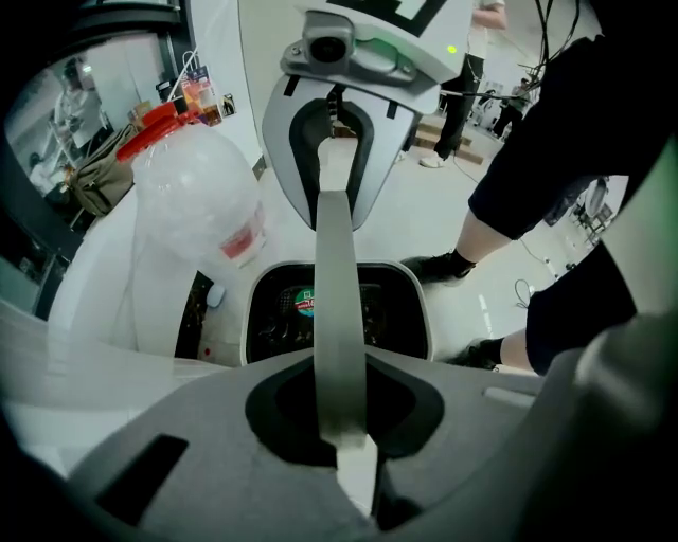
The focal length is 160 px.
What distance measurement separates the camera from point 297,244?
0.607 meters

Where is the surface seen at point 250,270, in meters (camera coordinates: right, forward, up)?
(-0.300, 0.494, -0.009)

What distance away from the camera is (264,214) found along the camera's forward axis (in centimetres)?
40.4

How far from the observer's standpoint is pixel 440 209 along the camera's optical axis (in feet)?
2.521

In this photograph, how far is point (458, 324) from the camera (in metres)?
0.489

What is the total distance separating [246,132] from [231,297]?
852mm

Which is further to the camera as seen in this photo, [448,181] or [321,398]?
[448,181]

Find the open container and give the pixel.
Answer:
[284, 323]

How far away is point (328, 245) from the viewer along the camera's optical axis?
0.108m

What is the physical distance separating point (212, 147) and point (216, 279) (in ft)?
1.130

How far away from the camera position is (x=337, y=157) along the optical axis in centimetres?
100.0

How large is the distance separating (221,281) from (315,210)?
44.7cm

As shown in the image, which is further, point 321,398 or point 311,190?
point 311,190

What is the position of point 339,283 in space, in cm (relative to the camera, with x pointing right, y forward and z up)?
(0.0, 9.4, -0.9)

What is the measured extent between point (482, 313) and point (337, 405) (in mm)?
738

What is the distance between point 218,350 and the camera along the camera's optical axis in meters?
0.405

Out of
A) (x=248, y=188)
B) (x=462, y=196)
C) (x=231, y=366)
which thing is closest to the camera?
(x=248, y=188)

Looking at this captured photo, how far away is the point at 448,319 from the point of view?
1.631 feet
